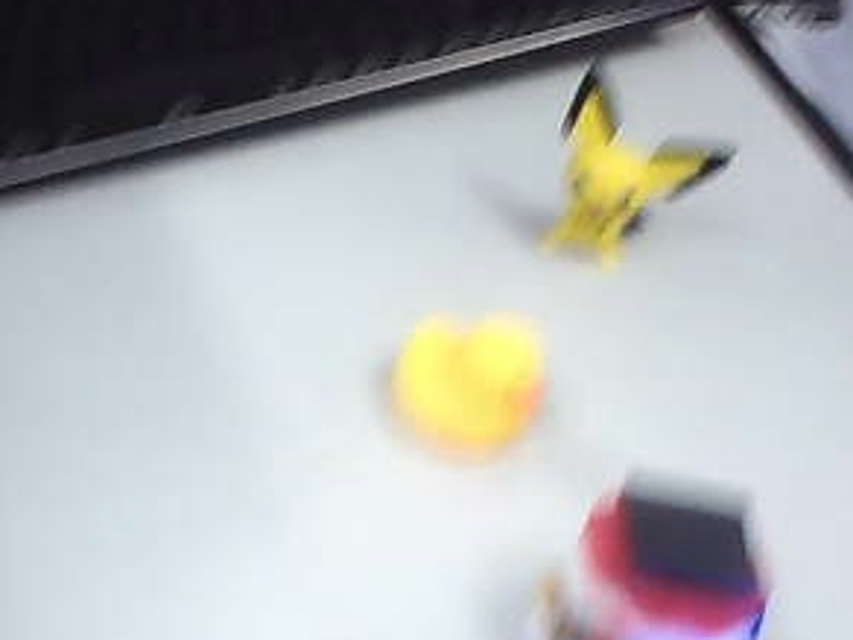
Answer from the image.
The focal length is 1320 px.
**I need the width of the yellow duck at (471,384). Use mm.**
roughly 54 mm

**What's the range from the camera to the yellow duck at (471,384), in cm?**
roughly 43.7 cm

